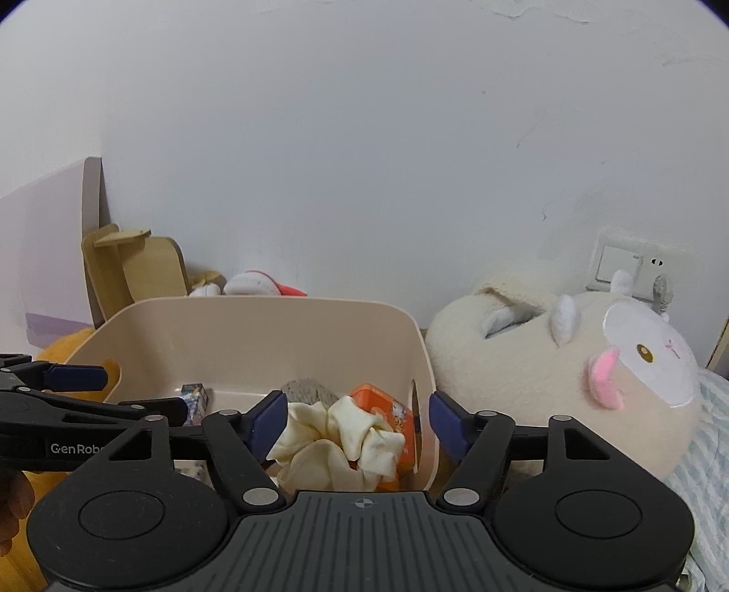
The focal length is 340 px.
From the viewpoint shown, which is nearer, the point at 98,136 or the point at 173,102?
the point at 173,102

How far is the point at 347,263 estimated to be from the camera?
457 mm

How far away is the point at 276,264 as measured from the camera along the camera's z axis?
1.557 ft

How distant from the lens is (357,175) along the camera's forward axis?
1.294 feet

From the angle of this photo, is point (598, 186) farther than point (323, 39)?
Yes

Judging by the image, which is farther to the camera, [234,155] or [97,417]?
[234,155]

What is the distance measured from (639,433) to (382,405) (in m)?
0.185

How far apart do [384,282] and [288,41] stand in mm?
353

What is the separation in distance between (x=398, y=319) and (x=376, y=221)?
18.4 cm

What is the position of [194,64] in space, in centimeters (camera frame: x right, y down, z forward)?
(-23.5, -35.5, 33.2)

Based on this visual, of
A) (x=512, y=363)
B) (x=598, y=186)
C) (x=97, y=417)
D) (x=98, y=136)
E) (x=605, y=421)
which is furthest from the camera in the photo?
(x=98, y=136)

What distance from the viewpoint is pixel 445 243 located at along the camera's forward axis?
421 mm

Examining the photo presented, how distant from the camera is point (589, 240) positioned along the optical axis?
1.239ft

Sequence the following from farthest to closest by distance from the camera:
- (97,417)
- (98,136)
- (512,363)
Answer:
(98,136) > (512,363) > (97,417)

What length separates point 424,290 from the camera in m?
0.457

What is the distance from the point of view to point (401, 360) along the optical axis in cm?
29.3

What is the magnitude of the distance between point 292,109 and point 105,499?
43.4 cm

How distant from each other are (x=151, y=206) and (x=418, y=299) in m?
0.447

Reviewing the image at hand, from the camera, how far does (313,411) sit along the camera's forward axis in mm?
183

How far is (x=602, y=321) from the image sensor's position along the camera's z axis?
0.232 m

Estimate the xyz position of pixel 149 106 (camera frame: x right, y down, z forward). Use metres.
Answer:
(-0.324, -0.324, 0.366)

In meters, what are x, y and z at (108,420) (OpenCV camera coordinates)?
(-0.109, 0.043, 0.112)

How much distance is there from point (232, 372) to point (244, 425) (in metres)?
0.268
